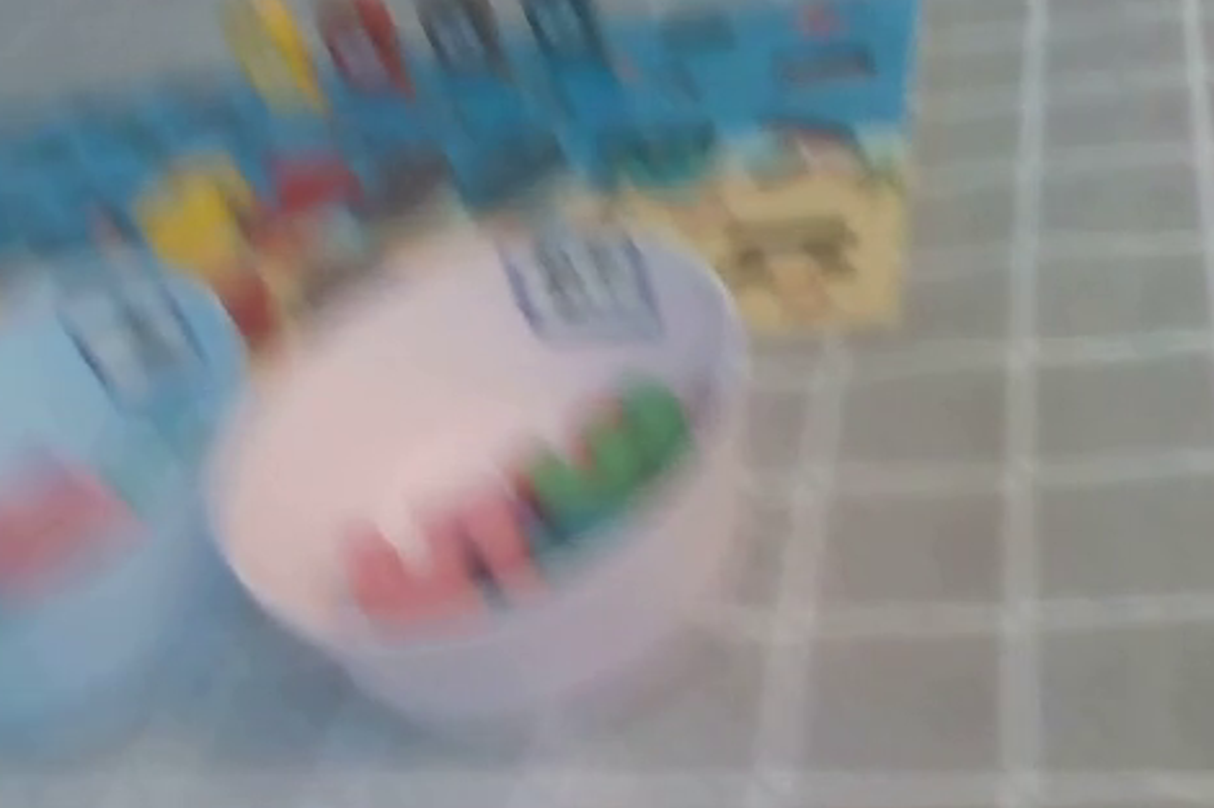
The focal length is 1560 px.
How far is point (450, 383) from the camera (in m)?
0.397
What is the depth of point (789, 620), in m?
0.324
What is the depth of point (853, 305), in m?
0.394
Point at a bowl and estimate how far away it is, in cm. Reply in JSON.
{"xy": [468, 391], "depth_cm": 39.7}
